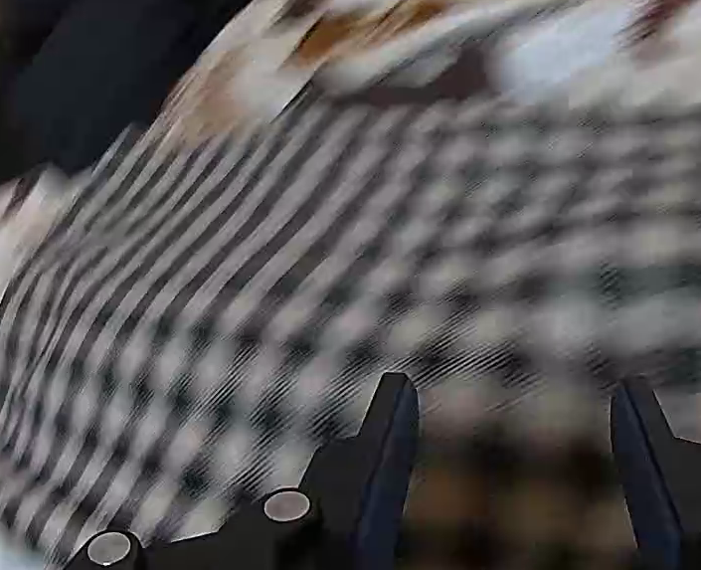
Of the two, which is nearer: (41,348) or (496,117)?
(496,117)

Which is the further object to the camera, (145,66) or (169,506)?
(145,66)

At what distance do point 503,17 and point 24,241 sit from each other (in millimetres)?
491

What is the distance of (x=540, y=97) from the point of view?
33.4 centimetres

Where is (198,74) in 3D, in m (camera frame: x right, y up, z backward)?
(-0.163, 0.205, -0.582)

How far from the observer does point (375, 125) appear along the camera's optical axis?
366 millimetres

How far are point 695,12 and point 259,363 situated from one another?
368 millimetres

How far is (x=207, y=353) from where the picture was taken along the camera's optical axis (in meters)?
0.290

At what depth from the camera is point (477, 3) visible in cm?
47.9

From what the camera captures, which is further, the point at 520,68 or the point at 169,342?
the point at 520,68

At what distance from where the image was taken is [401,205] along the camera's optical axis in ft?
0.996

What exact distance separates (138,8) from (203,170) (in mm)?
227

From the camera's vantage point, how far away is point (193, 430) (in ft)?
0.881

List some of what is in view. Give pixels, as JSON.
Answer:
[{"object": "checked garment", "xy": [472, 243]}]

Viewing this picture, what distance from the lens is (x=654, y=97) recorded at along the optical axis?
304 mm

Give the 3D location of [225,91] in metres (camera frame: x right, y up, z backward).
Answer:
(-0.121, 0.171, -0.533)

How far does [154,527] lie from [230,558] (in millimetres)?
207

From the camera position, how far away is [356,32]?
1.705ft
